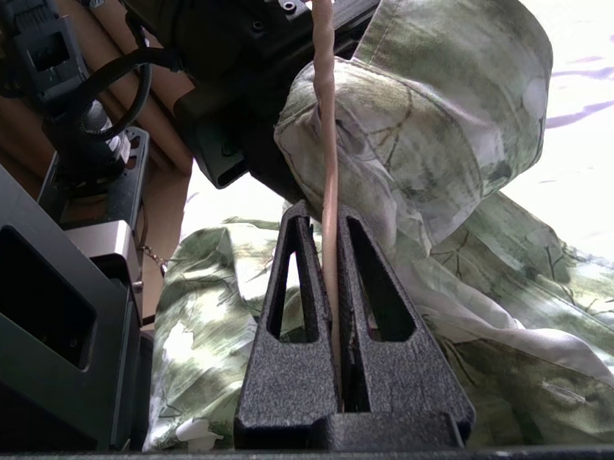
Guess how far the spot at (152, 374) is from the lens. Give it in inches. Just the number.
15.4
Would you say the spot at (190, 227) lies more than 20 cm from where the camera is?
Yes.
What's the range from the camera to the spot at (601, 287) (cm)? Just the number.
27.0
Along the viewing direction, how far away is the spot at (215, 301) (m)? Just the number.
0.388
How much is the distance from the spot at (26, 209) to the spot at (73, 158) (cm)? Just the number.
28.8
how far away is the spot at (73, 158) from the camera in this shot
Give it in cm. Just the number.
57.2
